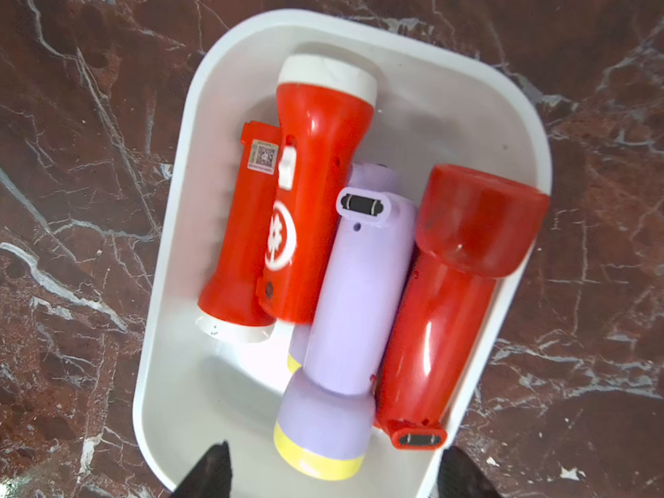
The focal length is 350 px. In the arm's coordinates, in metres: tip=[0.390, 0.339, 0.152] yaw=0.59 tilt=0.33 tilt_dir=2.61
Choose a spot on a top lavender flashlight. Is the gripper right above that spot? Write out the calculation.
Top lavender flashlight: pixel (360, 293)
Going straight down, the gripper lands at: (355, 357)
Gap right in the picture ≈ 0.001 m
Gap up in the picture ≈ 0.027 m
Picture right, in the arm's axes = (cos(yaw), sin(yaw)) = (cos(0.59), sin(0.59)) = (0.831, 0.556)
Picture up, in the arm's axes = (-sin(yaw), cos(yaw)) = (-0.556, 0.831)
Move = gap right · picture right + gap up · picture up = 0.001 · (0.831, 0.556) + 0.027 · (-0.556, 0.831) = (-0.014, 0.023) m
New position = tip + move = (0.390, 0.339) + (-0.014, 0.023) = (0.376, 0.362) m
Length of the move = √((-0.014)² + 0.023²) = 0.027 m
Lined up (within 0.02 m)? 0.027 ≥ 0.02, so no
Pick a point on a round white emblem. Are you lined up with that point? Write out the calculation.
Round white emblem: pixel (275, 242)
Going straight down, the gripper lands at: (355, 357)
Gap right in the picture ≈ -0.043 m
Gap up in the picture ≈ 0.045 m
Picture right, in the arm's axes = (cos(yaw), sin(yaw)) = (cos(0.59), sin(0.59)) = (0.831, 0.556)
Picture up, in the arm's axes = (-sin(yaw), cos(yaw)) = (-0.556, 0.831)
Move = gap right · picture right + gap up · picture up = -0.043 · (0.831, 0.556) + 0.045 · (-0.556, 0.831) = (-0.061, 0.013) m
New position = tip + move = (0.390, 0.339) + (-0.061, 0.013) = (0.329, 0.352) m
Length of the move = √((-0.061)² + 0.013²) = 0.062 m
Lined up (within 0.02 m)? 0.062 ≥ 0.02, so no
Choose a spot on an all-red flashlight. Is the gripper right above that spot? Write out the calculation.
All-red flashlight: pixel (443, 319)
Going straight down, the gripper lands at: (355, 357)
Gap right in the picture ≈ 0.037 m
Gap up in the picture ≈ 0.019 m
Picture right, in the arm's axes = (cos(yaw), sin(yaw)) = (cos(0.59), sin(0.59)) = (0.831, 0.556)
Picture up, in the arm's axes = (-sin(yaw), cos(yaw)) = (-0.556, 0.831)
Move = gap right · picture right + gap up · picture up = 0.037 · (0.831, 0.556) + 0.019 · (-0.556, 0.831) = (0.020, 0.036) m
New position = tip + move = (0.390, 0.339) + (0.020, 0.036) = (0.410, 0.375) m
Length of the move = √(0.020² + 0.036²) = 0.041 m
Lined up (within 0.02 m)? 0.041 ≥ 0.02, so no
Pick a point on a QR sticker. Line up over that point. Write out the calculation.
QR sticker: pixel (263, 157)
Going straight down, the gripper lands at: (355, 357)
Gap right in the picture ≈ -0.055 m
Gap up in the picture ≈ 0.085 m
Picture right, in the arm's axes = (cos(yaw), sin(yaw)) = (cos(0.59), sin(0.59)) = (0.831, 0.556)
Picture up, in the arm's axes = (-sin(yaw), cos(yaw)) = (-0.556, 0.831)
Move = gap right · picture right + gap up · picture up = -0.055 · (0.831, 0.556) + 0.085 · (-0.556, 0.831) = (-0.093, 0.040) m
New position = tip + move = (0.390, 0.339) + (-0.093, 0.040) = (0.297, 0.379) m
Length of the move = √((-0.093)² + 0.040²) = 0.101 m
Lined up to begin with (within 0.02 m)? 0.101 ≥ 0.02, so no
